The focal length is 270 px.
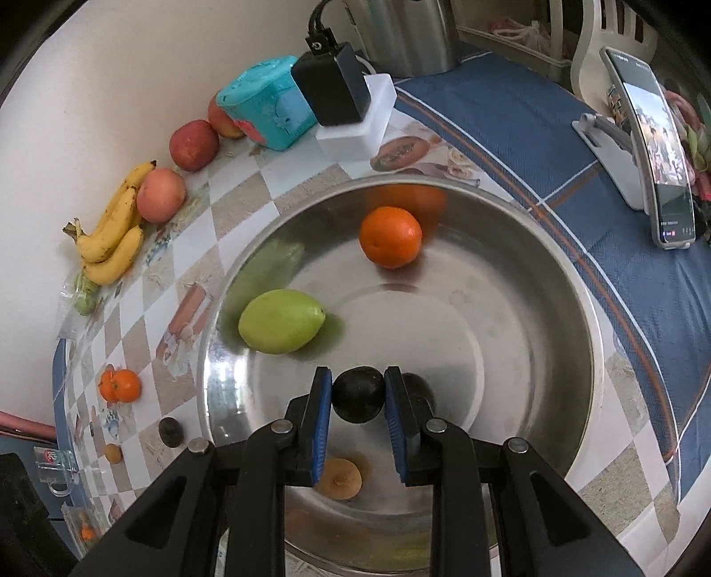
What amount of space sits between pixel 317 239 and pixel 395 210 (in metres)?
0.059

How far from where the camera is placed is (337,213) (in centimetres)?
17.0

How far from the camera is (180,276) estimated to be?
0.783ft

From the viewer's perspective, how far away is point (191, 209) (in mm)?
271

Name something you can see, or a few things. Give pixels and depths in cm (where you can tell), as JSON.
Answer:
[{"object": "black adapter", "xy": [331, 89], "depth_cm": 15.1}, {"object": "brown fruit", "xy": [340, 478], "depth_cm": 12.3}, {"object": "dark round fruit", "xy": [358, 394], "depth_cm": 12.0}, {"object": "bowl", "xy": [533, 320], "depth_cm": 12.8}, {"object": "stand", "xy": [628, 177]}, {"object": "green mango", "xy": [281, 321], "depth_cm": 14.9}]

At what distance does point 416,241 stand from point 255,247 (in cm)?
10.2

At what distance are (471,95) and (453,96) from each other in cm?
2.0

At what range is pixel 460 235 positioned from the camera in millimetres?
152

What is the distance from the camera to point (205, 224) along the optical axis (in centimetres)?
24.9

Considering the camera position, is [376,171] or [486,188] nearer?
[486,188]

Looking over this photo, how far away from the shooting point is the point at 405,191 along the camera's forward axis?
15.2cm

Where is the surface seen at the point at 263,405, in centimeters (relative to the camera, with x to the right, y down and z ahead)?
(-6.2, 6.8, 17.0)

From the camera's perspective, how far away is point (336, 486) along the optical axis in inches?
4.76

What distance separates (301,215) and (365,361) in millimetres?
101

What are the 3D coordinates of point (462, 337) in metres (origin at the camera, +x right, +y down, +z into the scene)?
(0.062, 0.019, 0.146)

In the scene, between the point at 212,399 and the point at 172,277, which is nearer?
the point at 212,399

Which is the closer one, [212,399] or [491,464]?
[491,464]

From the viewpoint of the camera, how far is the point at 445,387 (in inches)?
5.56
